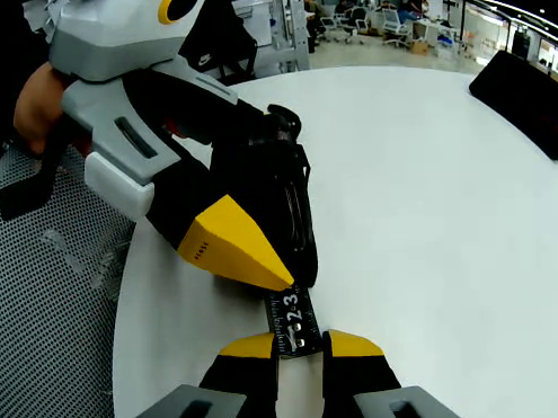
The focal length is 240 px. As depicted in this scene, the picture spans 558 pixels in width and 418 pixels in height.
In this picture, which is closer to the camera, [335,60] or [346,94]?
[346,94]

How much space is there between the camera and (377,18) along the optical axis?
10.043ft

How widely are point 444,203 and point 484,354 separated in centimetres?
11.8

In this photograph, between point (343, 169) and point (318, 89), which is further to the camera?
point (318, 89)

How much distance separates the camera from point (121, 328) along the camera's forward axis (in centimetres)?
14.0

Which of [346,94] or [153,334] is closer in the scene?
[153,334]

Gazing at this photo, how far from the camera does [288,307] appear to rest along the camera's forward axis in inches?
4.44

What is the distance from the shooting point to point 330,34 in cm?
330.1

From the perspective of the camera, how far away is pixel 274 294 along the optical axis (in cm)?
12.0

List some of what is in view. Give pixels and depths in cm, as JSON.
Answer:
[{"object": "short dark numbered blade", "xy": [295, 317], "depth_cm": 10.9}]

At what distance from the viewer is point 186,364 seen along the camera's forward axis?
119mm

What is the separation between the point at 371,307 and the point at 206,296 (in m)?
0.105

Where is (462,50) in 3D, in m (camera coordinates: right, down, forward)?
(3.222, -2.965, 2.631)

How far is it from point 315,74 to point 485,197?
38.7 centimetres

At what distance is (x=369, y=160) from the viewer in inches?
7.75

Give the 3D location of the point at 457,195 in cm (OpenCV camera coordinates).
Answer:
(14.5, -1.2, 15.6)

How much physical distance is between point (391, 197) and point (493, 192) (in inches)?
4.13

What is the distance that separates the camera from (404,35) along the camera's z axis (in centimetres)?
291.5
